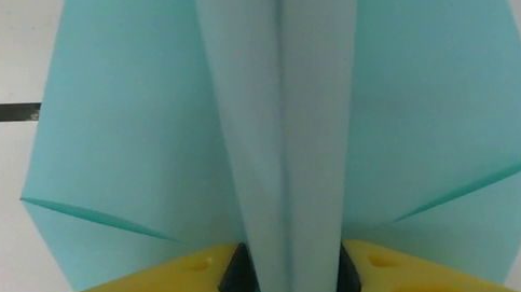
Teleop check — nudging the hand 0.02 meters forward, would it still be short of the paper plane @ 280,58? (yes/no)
No

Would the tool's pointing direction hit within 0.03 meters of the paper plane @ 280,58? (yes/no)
No

